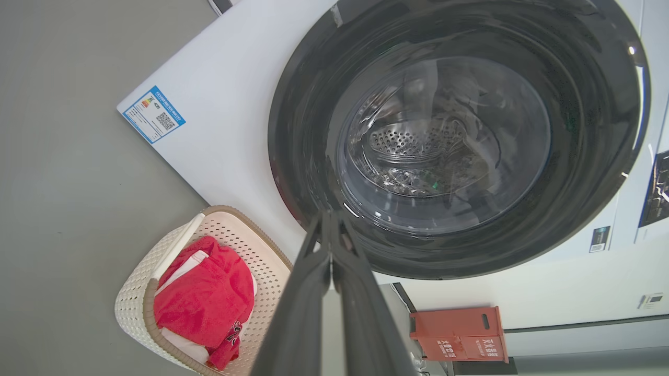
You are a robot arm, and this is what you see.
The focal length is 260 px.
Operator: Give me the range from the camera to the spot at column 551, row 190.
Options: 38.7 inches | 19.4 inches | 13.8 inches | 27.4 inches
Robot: 13.8 inches
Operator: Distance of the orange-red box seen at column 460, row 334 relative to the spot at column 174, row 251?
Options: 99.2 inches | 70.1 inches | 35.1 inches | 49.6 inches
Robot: 49.6 inches
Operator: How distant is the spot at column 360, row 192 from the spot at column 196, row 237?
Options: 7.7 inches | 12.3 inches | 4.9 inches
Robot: 12.3 inches
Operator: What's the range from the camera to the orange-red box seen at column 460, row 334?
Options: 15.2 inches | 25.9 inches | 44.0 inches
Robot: 44.0 inches
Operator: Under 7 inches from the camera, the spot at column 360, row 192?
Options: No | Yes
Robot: No
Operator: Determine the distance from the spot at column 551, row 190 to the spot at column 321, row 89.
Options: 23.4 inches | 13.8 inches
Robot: 13.8 inches
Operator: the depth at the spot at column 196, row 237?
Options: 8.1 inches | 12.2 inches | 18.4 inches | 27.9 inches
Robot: 18.4 inches
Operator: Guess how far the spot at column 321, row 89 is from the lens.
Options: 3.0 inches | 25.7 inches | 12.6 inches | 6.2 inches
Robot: 12.6 inches
